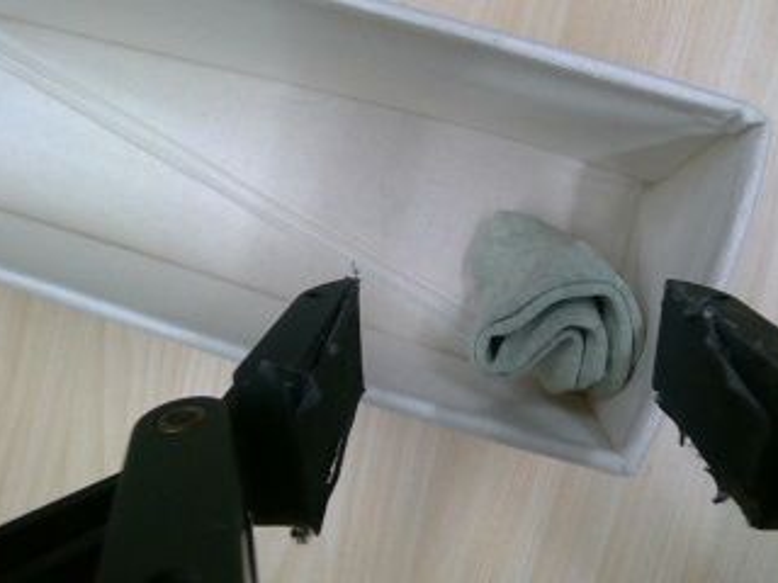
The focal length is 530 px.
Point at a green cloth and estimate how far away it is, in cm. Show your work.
Position in the image: (560, 331)
Edges: (535, 375), (573, 239)
Apparent size = √((573 - 535)² + (375 - 239)²) = 141 px
Actual size ≈ 4.4 cm
Depth = focal length × actual size / apparent size = 530 × 4.4 / 141 = 16.5 cm
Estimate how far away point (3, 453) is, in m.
0.272
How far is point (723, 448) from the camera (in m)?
0.081
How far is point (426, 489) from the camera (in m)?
0.245
